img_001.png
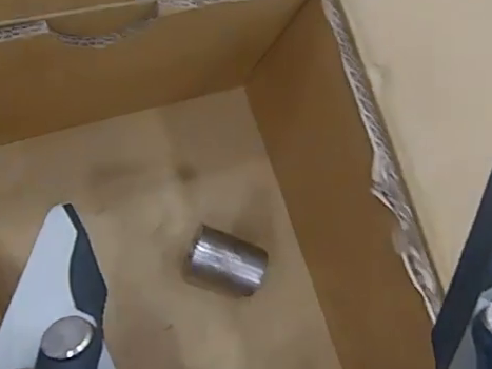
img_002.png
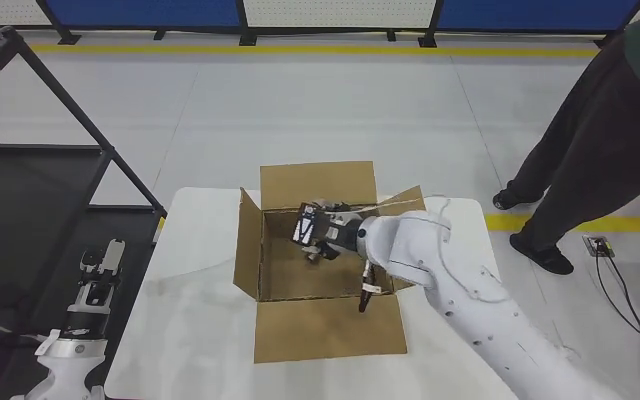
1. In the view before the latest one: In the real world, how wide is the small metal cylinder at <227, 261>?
Approximately 0.040 meters
